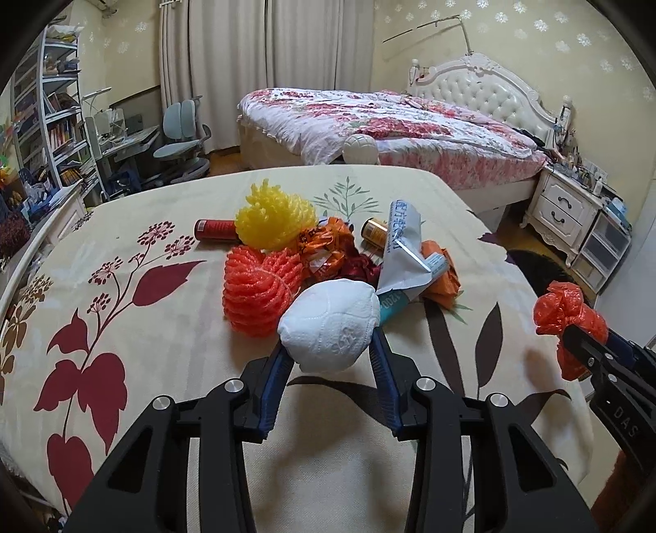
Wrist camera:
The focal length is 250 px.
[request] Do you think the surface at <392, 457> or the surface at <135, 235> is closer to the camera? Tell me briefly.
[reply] The surface at <392, 457>, it seems.
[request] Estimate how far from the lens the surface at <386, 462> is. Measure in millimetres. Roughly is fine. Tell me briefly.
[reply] Estimated at 112 mm.
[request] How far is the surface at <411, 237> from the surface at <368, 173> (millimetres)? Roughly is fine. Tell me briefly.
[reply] approx 240 mm
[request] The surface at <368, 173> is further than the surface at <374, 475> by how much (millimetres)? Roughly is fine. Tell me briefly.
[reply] Around 286 mm deeper.
